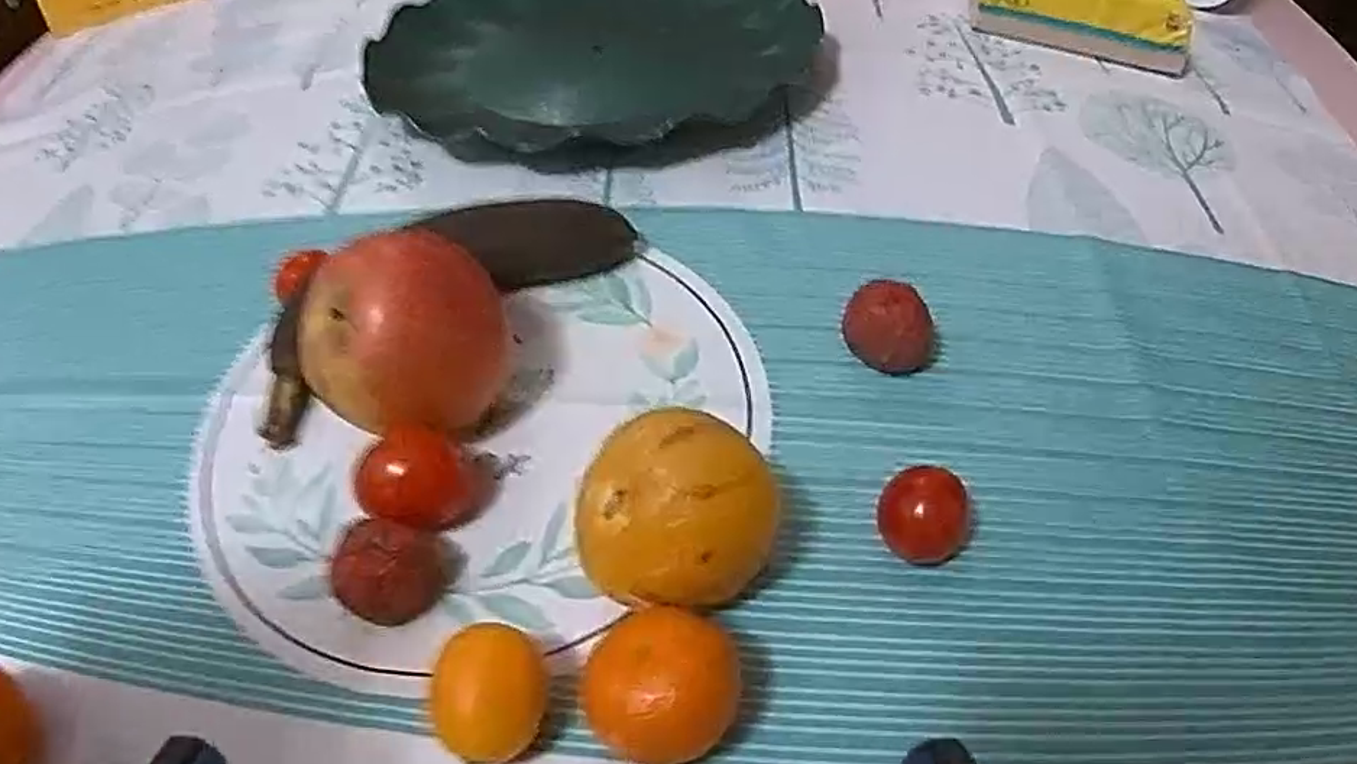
The longer of the tomato near 925,504 and the apple in real life is the apple.
Since the tomato near 925,504 won't move, the green dish near 603,47 must go to the right in the image to meet it.
The side of the image the tomato near 925,504 must move toward to reach the apple is the left.
Looking at the image, the green dish near 603,47 is positioned relative to the tomato near 925,504 in this vertical direction: up.
